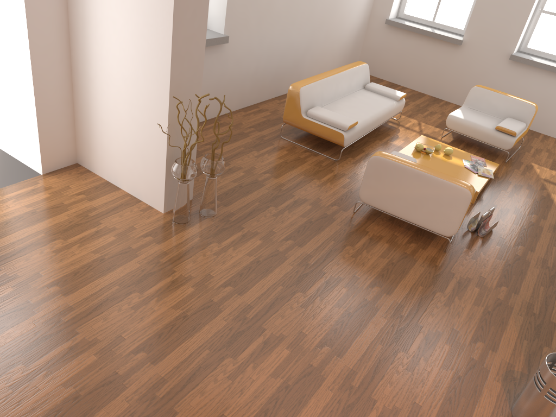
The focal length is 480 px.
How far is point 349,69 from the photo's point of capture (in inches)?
251

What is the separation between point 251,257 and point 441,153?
3.16 meters

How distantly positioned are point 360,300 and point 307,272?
45 centimetres

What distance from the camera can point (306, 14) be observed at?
6.68 m

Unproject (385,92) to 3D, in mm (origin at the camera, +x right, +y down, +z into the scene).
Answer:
(1473, -1592, 6614)

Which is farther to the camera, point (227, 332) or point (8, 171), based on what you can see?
point (8, 171)

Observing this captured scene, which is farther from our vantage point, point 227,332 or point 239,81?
point 239,81

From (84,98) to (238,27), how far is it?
7.36ft

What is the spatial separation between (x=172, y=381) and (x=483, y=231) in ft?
10.9

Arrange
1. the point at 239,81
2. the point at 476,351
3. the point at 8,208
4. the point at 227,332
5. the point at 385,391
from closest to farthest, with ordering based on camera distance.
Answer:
the point at 385,391 < the point at 227,332 < the point at 476,351 < the point at 8,208 < the point at 239,81

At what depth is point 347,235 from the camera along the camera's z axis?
4.20 meters

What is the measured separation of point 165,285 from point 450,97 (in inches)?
258

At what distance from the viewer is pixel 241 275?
353 cm

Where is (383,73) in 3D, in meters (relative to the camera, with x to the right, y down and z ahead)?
(1.90, -2.44, 8.66)

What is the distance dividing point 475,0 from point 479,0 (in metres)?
0.36

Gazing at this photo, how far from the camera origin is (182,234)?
3.82 metres

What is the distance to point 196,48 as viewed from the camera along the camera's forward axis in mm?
3514

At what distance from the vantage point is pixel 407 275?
152 inches

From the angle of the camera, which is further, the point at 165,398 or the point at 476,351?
the point at 476,351

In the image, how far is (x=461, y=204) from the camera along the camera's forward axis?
3952 millimetres

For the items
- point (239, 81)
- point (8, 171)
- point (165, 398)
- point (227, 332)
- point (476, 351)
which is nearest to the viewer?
point (165, 398)

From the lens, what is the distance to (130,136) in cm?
390

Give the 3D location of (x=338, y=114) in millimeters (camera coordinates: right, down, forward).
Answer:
(691, -1070, 5499)
